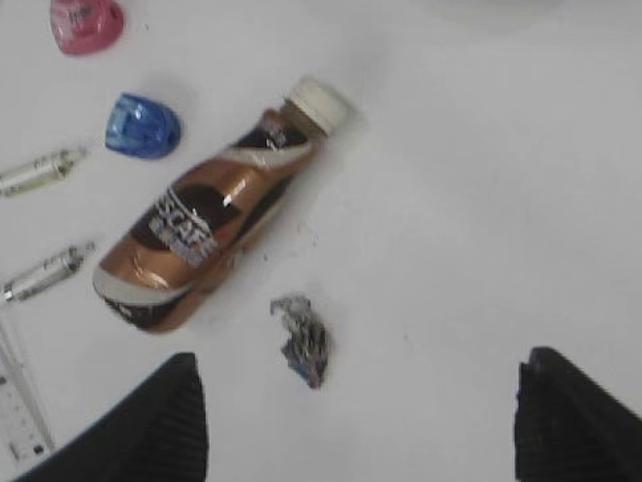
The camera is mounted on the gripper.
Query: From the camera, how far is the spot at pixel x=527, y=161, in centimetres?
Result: 35.3 cm
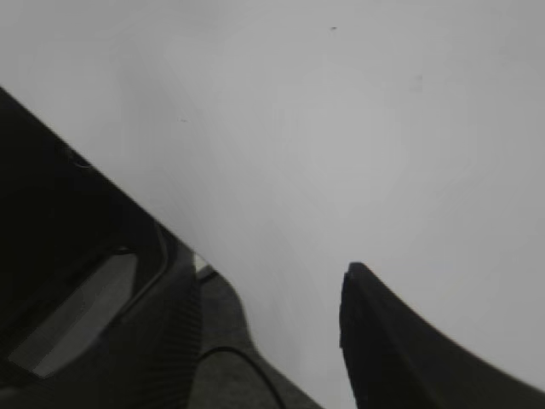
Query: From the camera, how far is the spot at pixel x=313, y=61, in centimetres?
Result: 26.9 cm
